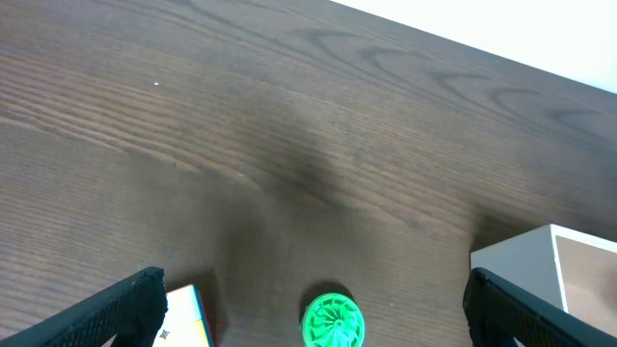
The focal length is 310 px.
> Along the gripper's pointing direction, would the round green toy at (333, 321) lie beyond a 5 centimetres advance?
yep
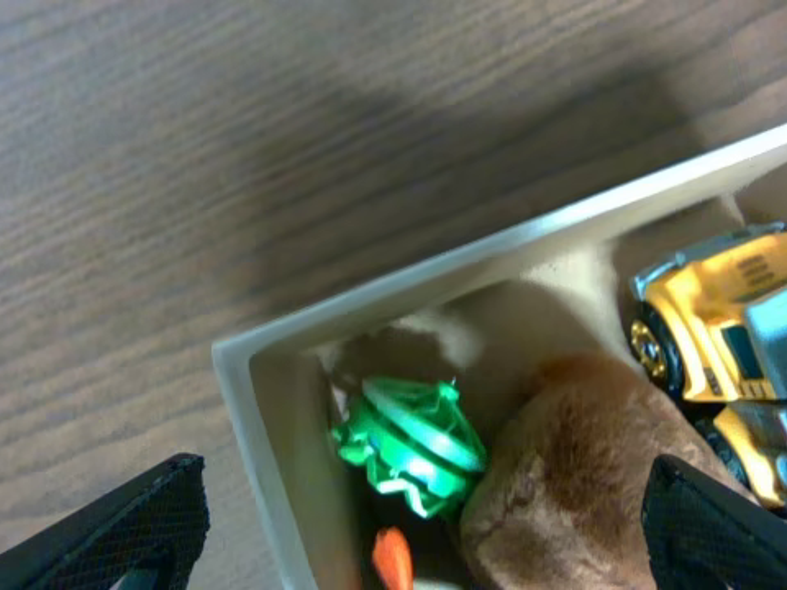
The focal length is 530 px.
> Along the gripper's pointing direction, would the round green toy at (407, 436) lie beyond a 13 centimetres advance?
nope
